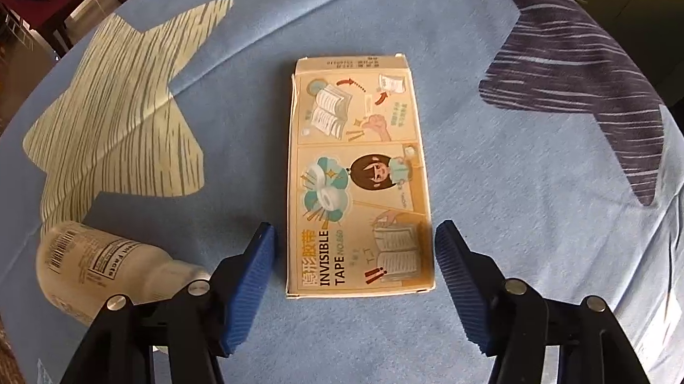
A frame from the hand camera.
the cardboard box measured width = 5.6 centimetres.
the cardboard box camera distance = 11.6 centimetres.
